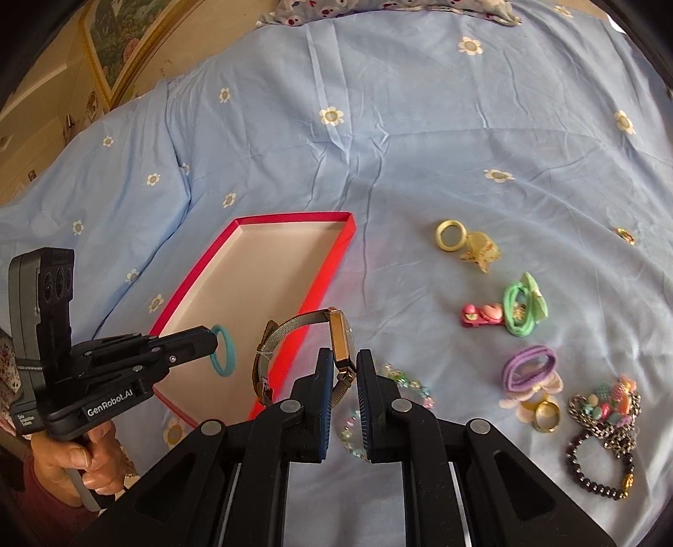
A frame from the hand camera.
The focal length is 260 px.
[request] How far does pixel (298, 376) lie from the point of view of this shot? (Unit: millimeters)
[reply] 216 mm.
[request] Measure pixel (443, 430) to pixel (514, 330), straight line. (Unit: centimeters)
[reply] 14.2 cm.
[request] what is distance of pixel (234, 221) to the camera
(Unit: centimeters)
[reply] 39.4 cm.
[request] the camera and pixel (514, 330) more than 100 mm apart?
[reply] Yep.
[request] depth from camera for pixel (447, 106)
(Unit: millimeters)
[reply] 354 mm.
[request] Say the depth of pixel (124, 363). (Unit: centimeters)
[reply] 10.8 cm.
